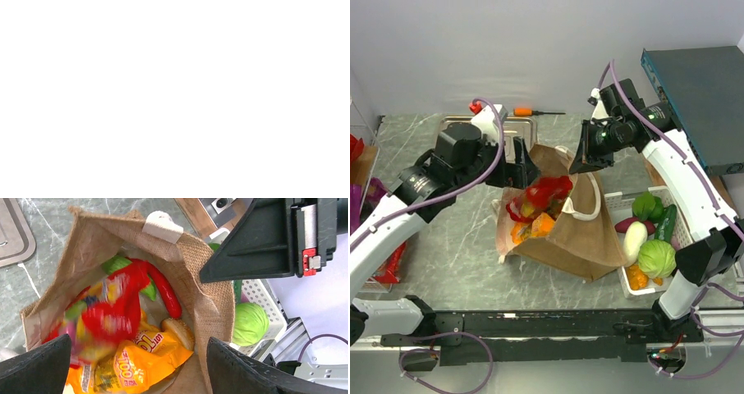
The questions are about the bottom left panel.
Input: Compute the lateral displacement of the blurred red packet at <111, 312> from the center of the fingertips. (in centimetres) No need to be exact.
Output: 5 centimetres to the left.
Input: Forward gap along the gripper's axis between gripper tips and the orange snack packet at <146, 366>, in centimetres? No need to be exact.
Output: 6 centimetres.
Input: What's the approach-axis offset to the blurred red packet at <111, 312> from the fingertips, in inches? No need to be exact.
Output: 5 inches.
